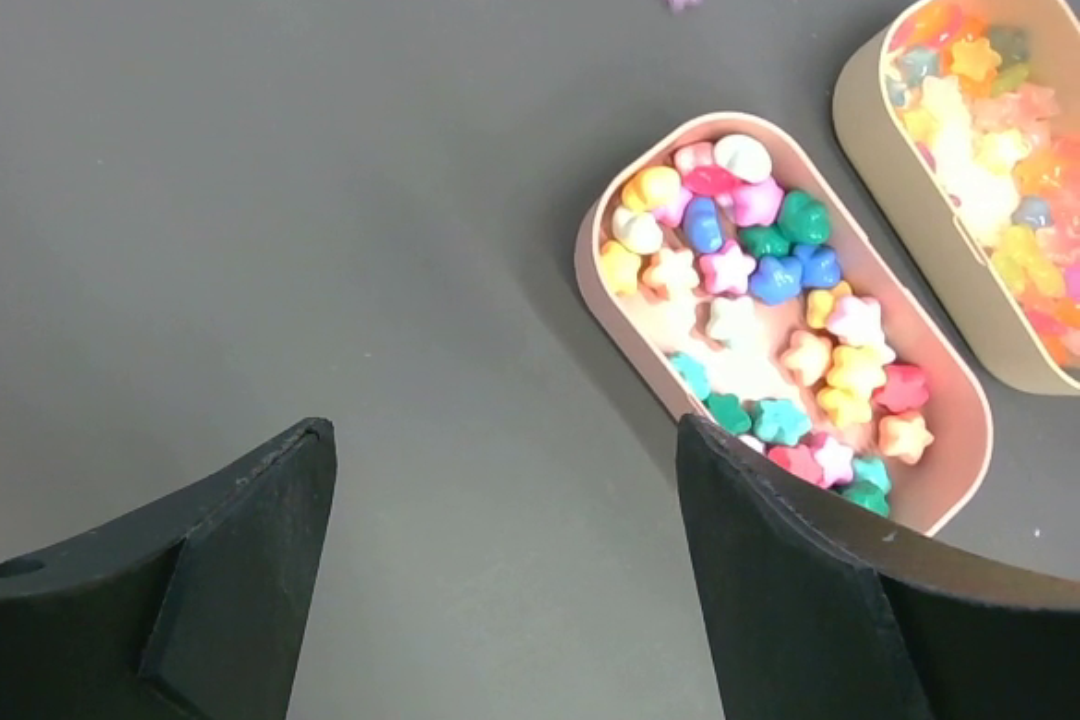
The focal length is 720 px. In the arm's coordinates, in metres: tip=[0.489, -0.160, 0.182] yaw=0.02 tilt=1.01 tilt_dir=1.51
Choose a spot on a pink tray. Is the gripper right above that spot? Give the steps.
Pink tray: pixel (929, 490)
Spot straight below the gripper: (463, 437)
Gap right in the picture: about 0.197 m
Gap up in the picture: about -0.024 m
Picture right, in the arm's axes = (cos(yaw), sin(yaw)) = (cos(0.02), sin(0.02)) = (1.000, 0.020)
Picture up, in the arm's axes = (-sin(yaw), cos(yaw)) = (-0.020, 1.000)
Move = gap right * picture right + gap up * picture up = 0.197 * (1.000, 0.020) + (-0.024) * (-0.020, 1.000) = (0.197, -0.020) m
Goal = tip + move = (0.489, -0.160) + (0.197, -0.020) = (0.686, -0.180) m
Distance to move = sqrt(0.197^2 + (-0.020)^2) = 0.198 m
Lined up (within 0.02 m)? 0.198 >= 0.02, so no
